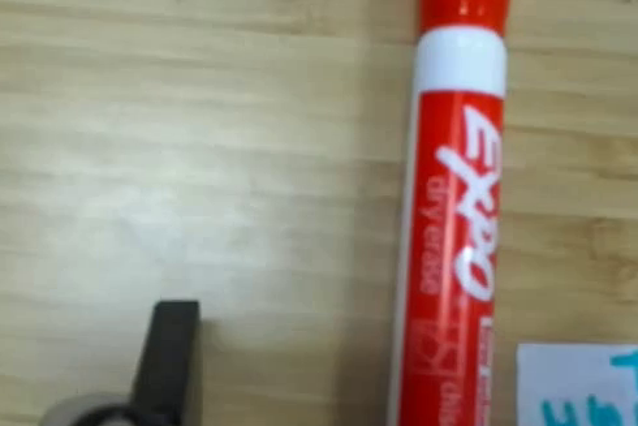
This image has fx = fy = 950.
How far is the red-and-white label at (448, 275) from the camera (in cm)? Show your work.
Physical span ≈ 1.5 cm
Edges: (405, 274), (493, 278)
Apparent span = sqrt((493 - 405)^2 + (278 - 274)^2) = 88 px
Distance = focal length * physical span / apparent span = 950 * 1.5 / 88 = 16.2 cm
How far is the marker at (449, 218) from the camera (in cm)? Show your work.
Physical span ≈ 1.6 cm
Edges: (402, 215), (496, 221)
Apparent span = sqrt((496 - 402)^2 + (221 - 215)^2) = 94 px
Distance = focal length * physical span / apparent span = 950 * 1.6 / 94 = 16.2 cm
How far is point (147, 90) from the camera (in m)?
0.180
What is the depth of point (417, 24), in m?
0.181
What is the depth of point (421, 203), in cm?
16.1
